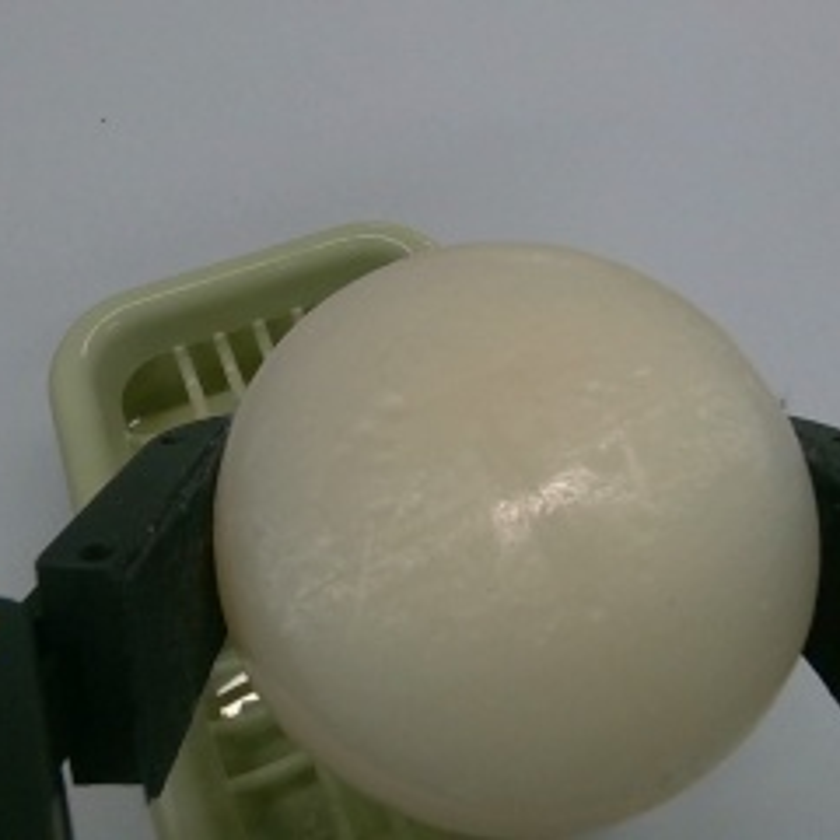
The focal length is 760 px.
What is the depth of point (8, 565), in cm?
16.0
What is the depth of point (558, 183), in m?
0.213
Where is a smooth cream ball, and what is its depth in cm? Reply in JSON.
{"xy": [516, 523], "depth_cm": 6.9}
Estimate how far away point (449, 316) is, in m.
0.079
